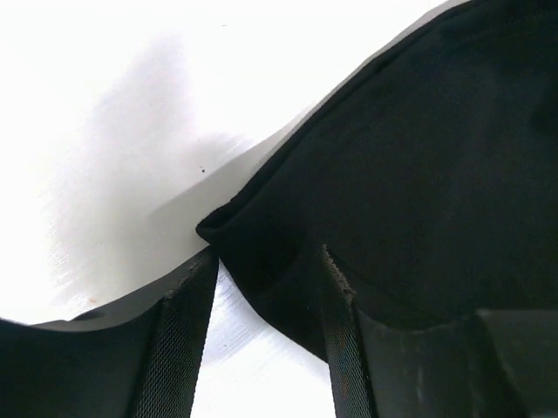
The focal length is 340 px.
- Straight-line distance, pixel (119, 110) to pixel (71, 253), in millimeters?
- 55 mm
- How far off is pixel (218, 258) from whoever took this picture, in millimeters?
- 148 mm
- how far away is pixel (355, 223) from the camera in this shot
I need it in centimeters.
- 18.2 cm
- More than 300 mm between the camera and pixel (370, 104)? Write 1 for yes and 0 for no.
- 0
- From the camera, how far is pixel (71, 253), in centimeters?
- 12.4 cm
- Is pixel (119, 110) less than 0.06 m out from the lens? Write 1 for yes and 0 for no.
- 0
